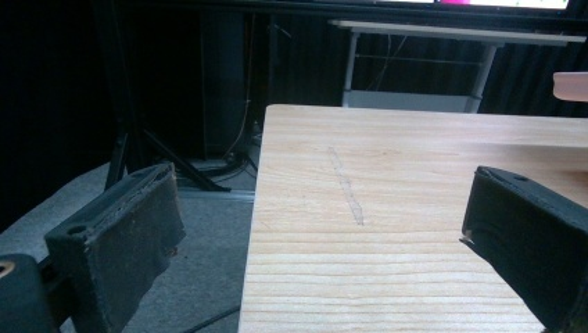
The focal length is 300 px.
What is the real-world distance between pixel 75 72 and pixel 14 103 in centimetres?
21.8

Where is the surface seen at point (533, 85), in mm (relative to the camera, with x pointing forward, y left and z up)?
(1510, -1221, 409)

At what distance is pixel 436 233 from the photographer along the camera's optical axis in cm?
23.4

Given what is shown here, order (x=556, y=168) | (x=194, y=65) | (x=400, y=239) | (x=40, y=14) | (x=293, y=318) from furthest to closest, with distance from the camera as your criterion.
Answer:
(x=194, y=65), (x=40, y=14), (x=556, y=168), (x=400, y=239), (x=293, y=318)

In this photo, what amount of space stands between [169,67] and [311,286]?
1233 millimetres

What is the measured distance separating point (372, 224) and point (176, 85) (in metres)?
1.207

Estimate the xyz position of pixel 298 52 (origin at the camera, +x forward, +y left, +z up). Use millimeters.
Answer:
(1400, -29, 532)

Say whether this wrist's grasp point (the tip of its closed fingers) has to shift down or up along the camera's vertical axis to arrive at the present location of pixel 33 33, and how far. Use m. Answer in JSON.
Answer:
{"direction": "up", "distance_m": 0.408}

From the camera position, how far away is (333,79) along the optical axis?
1452 mm

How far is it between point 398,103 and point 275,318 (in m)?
1.376

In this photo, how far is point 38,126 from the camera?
97.1cm

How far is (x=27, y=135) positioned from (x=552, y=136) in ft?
4.362

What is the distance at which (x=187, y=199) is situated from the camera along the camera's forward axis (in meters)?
1.247

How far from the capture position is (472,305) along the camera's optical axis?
177 mm

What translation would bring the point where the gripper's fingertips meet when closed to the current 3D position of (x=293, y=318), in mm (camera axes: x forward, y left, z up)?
(50, 10, -76)

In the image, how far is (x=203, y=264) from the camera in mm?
937

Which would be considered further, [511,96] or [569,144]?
[511,96]

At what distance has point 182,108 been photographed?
130.3 cm

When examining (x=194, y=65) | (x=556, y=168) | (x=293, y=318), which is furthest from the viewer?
(x=194, y=65)

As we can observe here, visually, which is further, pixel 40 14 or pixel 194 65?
pixel 194 65

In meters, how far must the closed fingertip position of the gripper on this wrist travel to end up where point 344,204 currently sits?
0.154

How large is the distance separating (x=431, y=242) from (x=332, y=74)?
1.317 m

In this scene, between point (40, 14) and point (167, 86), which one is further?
point (167, 86)

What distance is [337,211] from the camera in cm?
25.0

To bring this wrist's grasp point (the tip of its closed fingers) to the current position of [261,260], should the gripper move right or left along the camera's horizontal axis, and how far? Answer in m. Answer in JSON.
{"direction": "left", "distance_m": 0.031}

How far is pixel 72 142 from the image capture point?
1100 mm

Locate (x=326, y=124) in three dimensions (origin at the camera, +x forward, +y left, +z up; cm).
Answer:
(42.6, -4.8, 5.9)
